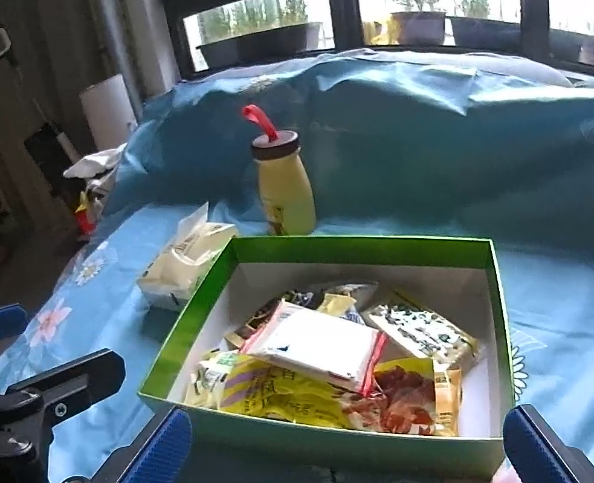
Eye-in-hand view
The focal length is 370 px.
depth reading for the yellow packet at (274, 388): 251 millimetres
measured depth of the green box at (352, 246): 362 millimetres
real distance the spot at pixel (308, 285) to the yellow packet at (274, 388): 159 millimetres
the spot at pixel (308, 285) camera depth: 396 millimetres
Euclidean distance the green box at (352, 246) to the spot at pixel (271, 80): 371 millimetres
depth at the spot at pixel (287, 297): 366 millimetres
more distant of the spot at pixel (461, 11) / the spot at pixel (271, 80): The spot at pixel (461, 11)
